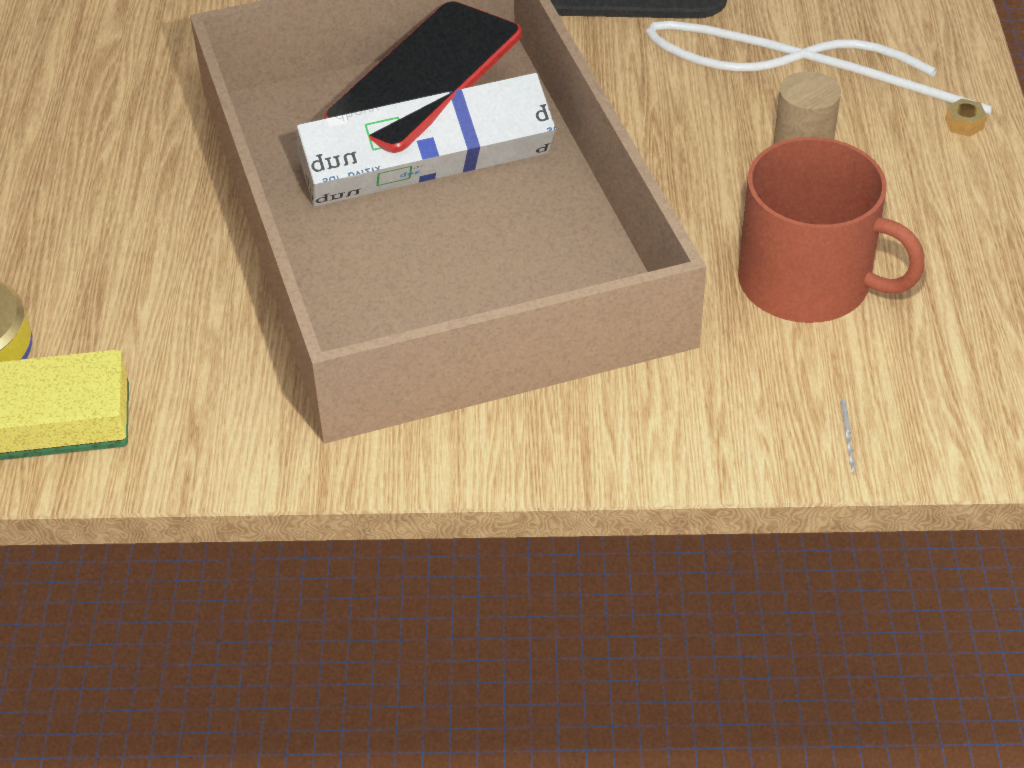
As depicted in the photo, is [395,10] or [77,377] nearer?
[77,377]

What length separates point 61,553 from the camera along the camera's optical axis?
220.8cm

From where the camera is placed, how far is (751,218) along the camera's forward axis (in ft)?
3.928

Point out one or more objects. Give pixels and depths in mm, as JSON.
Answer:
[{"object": "phone", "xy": [429, 69], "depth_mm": 1330}, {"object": "nut", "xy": [965, 117], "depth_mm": 1350}]

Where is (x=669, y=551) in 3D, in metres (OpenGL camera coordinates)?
(0.191, -0.204, -2.193)

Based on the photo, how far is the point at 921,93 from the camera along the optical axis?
4.557 ft

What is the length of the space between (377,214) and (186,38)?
27.4 cm

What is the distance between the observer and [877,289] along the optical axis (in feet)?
3.998

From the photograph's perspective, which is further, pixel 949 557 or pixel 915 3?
pixel 949 557

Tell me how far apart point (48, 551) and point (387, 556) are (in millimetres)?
416

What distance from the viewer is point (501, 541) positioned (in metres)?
2.208

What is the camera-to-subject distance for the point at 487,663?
2088 millimetres

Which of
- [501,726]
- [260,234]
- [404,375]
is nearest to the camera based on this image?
[404,375]

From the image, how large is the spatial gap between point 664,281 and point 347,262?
24.4 cm

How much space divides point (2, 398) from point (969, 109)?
73.6 cm

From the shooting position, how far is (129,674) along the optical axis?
2087mm

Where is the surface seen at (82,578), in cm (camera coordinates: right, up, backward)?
(-51.9, -23.5, -218.1)

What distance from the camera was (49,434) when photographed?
1143 mm
